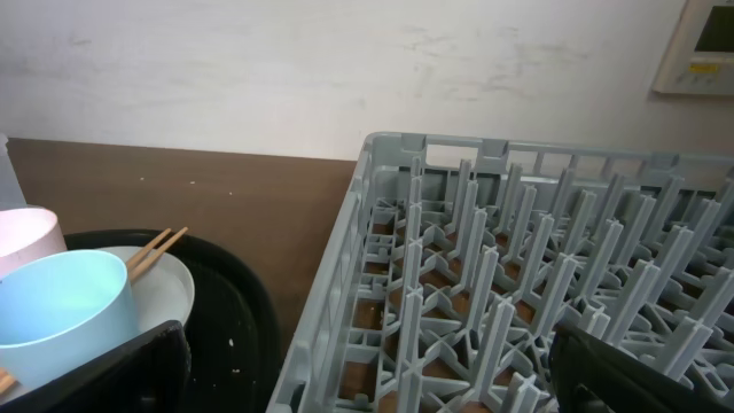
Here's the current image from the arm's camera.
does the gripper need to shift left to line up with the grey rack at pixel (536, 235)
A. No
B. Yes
A
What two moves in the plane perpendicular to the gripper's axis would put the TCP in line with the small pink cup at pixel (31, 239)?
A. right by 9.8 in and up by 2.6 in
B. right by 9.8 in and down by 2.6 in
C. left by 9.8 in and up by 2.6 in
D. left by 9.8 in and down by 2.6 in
D
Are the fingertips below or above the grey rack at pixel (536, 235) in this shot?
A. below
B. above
A
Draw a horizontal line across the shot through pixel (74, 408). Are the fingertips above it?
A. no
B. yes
B
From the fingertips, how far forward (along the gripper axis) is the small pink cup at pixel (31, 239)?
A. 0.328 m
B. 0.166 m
B
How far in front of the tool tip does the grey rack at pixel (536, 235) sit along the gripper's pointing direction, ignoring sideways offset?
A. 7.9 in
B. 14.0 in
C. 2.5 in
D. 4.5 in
A
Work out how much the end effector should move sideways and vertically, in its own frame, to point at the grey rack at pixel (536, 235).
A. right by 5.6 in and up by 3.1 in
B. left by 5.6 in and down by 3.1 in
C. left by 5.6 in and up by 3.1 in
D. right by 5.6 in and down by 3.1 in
D
